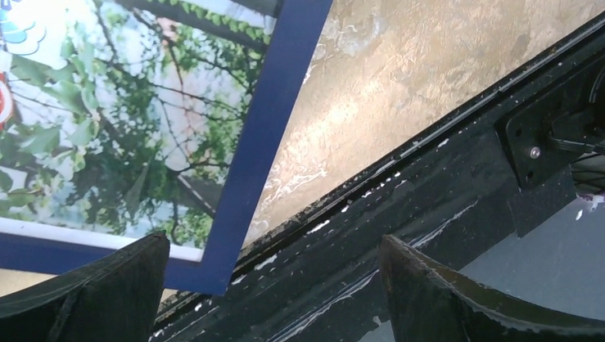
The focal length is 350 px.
Which sits closer to the camera, the spot at 365,219 or the spot at 167,137, in this frame? Tell me briefly.
The spot at 167,137 is nearer.
Which sits closer to the camera, the spot at 251,110 or the spot at 400,296, in this frame? Tell me briefly.
The spot at 400,296 is nearer.
Looking at this photo, what's the depth of the spot at 148,208? Tell me briefly.
202 millimeters.
The spot at 365,219 from the spot at 209,35, distance? Tell me briefly.
Around 164 millimeters.
Straight-line distance, the spot at 167,137 to the spot at 400,296? Tell me briefly.
About 148 millimeters, straight-line.
what is distance of the spot at 209,35 to the camera
Tell me briefly.
Estimated at 187 millimeters.
